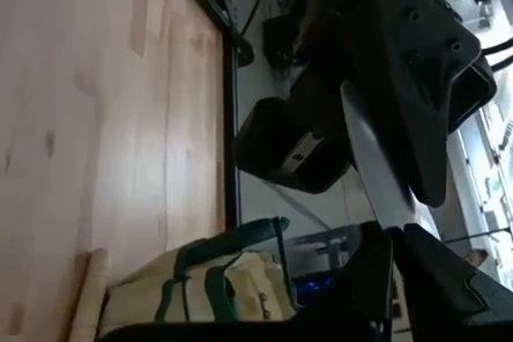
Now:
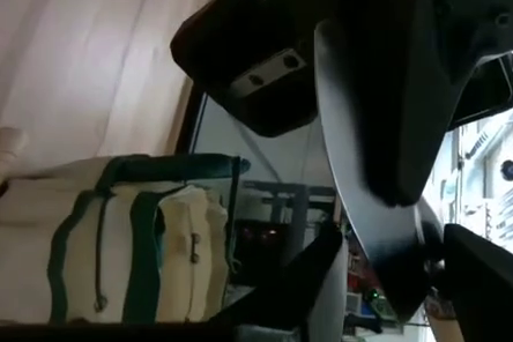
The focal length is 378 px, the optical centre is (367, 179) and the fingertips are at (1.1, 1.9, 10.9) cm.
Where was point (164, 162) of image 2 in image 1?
[220, 240]
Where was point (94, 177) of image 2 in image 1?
[170, 268]
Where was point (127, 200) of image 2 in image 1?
[200, 279]
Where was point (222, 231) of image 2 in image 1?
[282, 284]
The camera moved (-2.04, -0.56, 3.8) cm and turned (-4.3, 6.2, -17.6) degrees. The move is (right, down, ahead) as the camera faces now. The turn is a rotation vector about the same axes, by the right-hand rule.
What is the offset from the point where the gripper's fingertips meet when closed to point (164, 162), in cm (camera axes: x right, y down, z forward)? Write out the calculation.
Match in image 1: (220, 240)
Lens distortion: small
Without the rotation = (220, 240) rotated by (4.3, -6.2, 17.6) degrees = (164, 158)
Disparity in y = 158 - 162 = -4 px, too small to triangulate
Estimated depth ~ 26.5 cm
Right of the camera ~ -14.4 cm
Down from the camera ~ -1.2 cm
Offset = (right, down, depth) - fingertips = (-14.4, -1.2, 26.5) - (1.1, 1.9, 10.9) = (-15.5, -3.1, 15.6) cm
Would closing now pinch that exact spot? no
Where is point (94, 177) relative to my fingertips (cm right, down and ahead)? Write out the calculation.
Match in image 1: (170, 268)
Lens distortion: small
Without the rotation = (170, 268) rotated by (4.3, -6.2, 17.6) degrees = (102, 170)
Disparity in x = 102 - 94 = 8 px, too small to triangulate
Estimated depth ~ 25.5 cm
Right of the camera ~ -18.7 cm
Down from the camera ~ -0.2 cm
Offset = (right, down, depth) - fingertips = (-18.7, -0.2, 25.5) - (1.1, 1.9, 10.9) = (-19.8, -2.1, 14.6) cm
Would closing now pinch that exact spot? no
